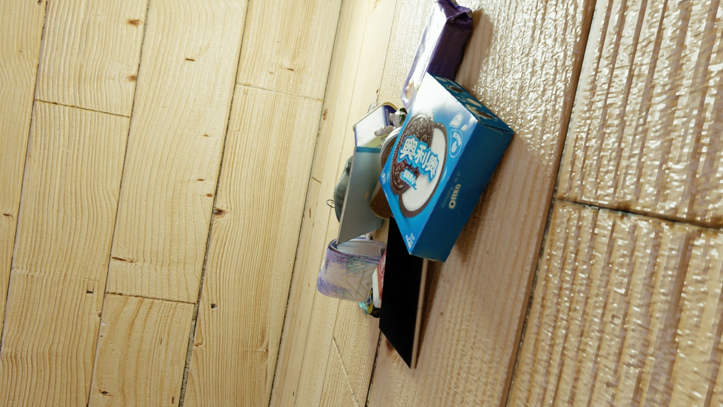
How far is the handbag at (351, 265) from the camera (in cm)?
109.9
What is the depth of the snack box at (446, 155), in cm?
73.7
